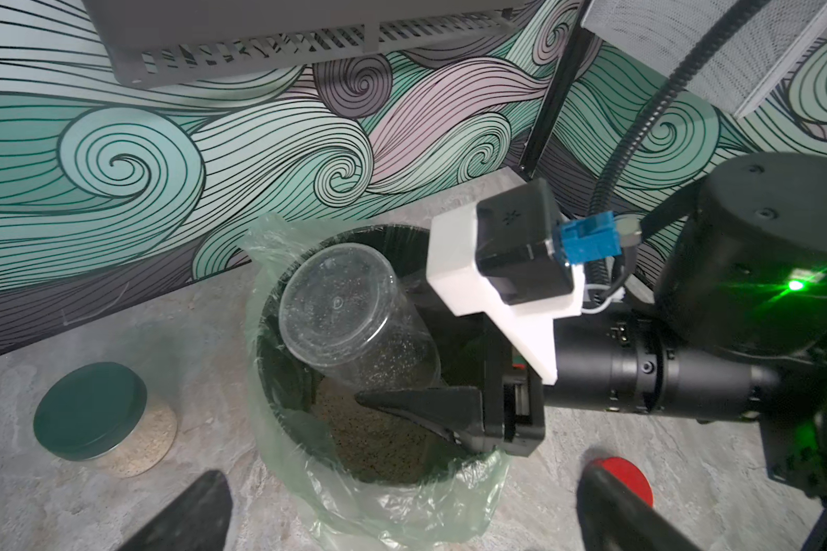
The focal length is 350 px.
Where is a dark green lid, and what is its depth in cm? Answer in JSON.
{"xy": [91, 409], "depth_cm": 32.8}
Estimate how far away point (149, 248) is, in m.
0.51
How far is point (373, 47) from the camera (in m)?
0.32
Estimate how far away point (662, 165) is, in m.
0.63
